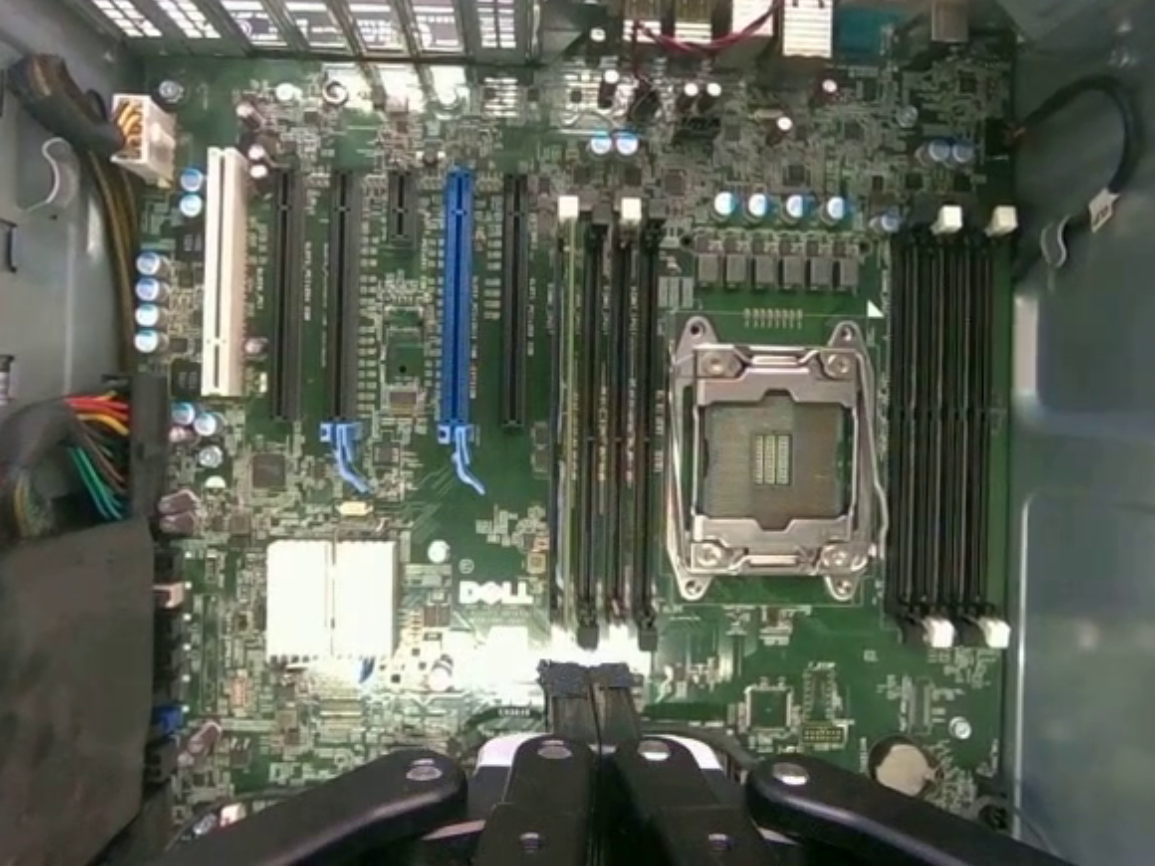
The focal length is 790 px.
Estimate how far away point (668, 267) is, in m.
0.292
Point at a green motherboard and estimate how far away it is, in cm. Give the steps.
Pixel: (387, 548)
Edges: (175, 417), (1004, 423)
Span in the image = √((1004 - 175)² + (423 - 417)²) = 829 px
Physical span ≈ 30.7 cm
Depth = focal length × physical span / span in the image = 790 × 30.7 / 829 = 29.3 cm
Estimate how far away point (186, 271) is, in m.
0.285
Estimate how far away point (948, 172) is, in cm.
29.7
